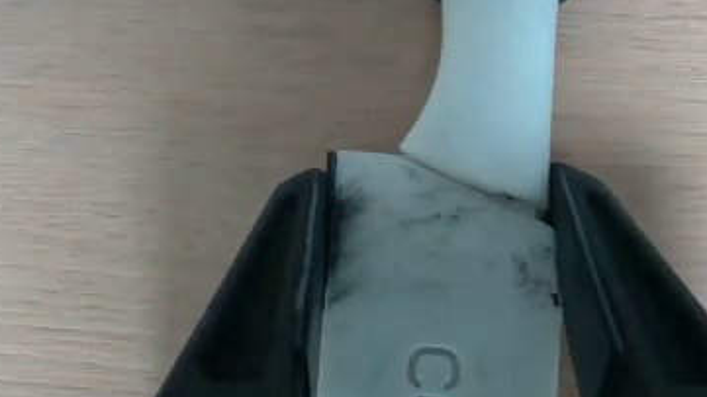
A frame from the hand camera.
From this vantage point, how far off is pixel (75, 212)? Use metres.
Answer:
0.148 m.
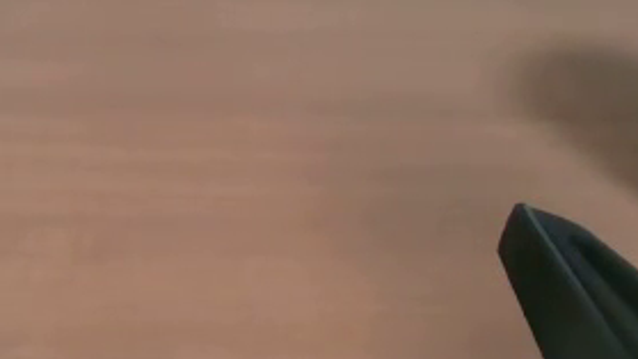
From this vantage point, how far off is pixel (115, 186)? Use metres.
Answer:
0.486 m.
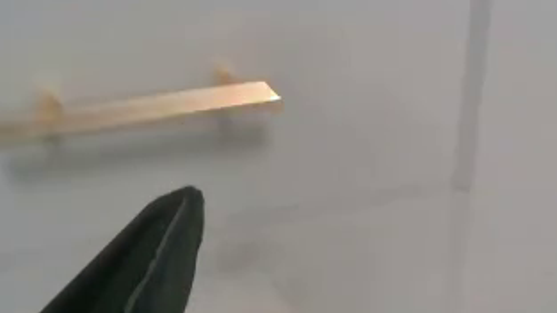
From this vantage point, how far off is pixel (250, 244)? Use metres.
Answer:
0.426 m.
